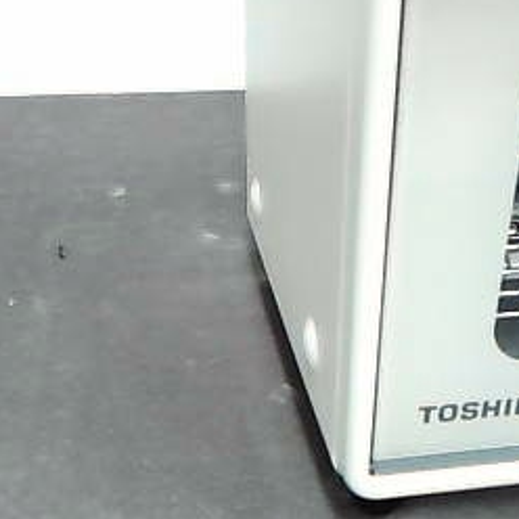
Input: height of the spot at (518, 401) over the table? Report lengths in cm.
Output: It's 5.6 cm up.
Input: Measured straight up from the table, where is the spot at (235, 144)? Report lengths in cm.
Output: Its height is 0.0 cm.
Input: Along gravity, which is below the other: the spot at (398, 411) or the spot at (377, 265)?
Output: It's the spot at (398, 411).
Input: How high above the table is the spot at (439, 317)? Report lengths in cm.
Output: It's 8.6 cm up.
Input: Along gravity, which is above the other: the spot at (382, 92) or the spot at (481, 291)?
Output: It's the spot at (382, 92).
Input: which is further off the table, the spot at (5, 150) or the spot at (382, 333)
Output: The spot at (382, 333) is higher.
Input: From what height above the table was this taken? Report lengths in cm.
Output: The camera is at 21.4 cm.
